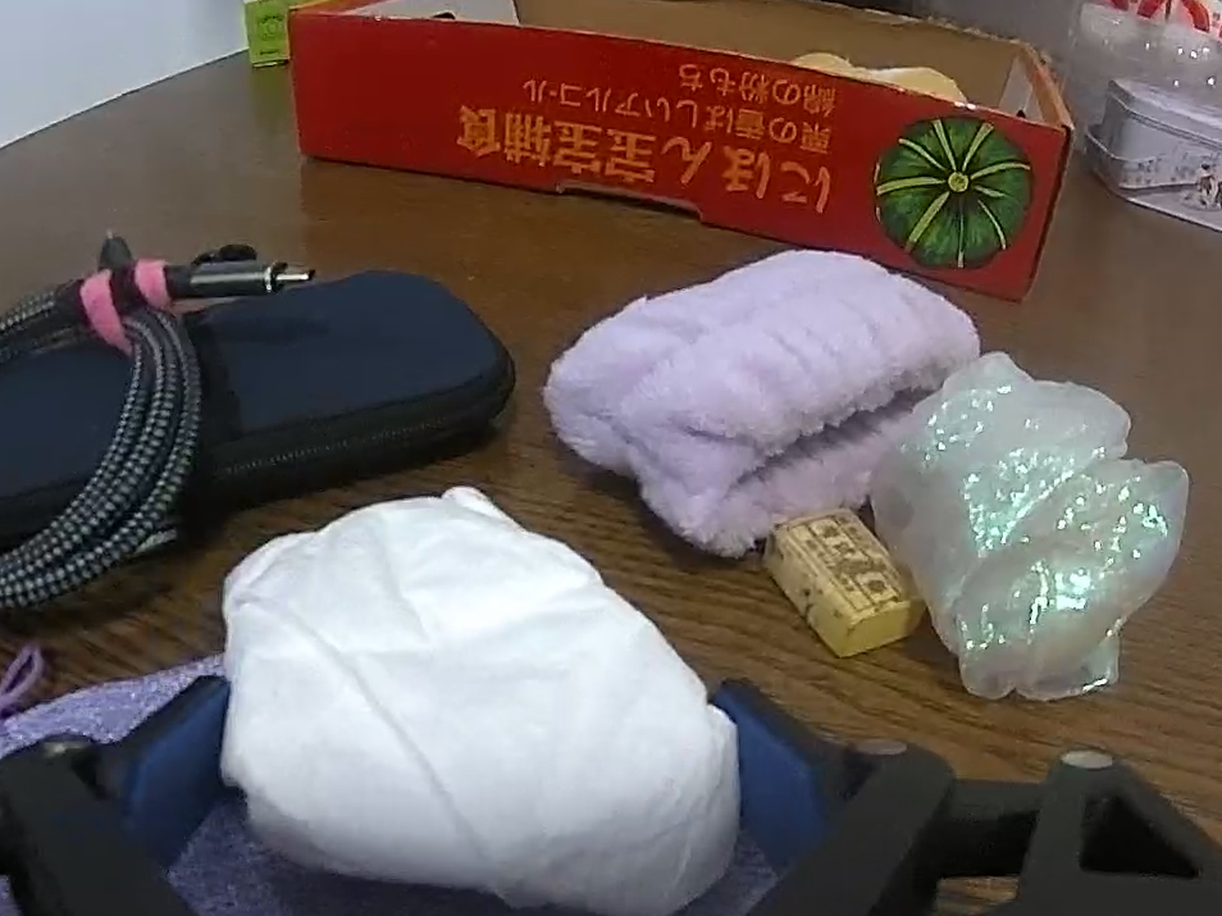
How wide should I open the fingers to get around the white bag at pixel <455, 707>?
a: 4.3 centimeters b: 6.8 centimeters
-> b: 6.8 centimeters
Judging from the image, how far is the small yellow block at pixel <831, 568> from the red box at pixel <525, 77>?
a: 12.1 centimeters b: 24.6 centimeters c: 17.3 centimeters d: 35.0 centimeters
-> b: 24.6 centimeters
The white bag at pixel <455, 707> or the red box at pixel <525, 77>, farther from camera?
a: the white bag b: the red box
-> b: the red box
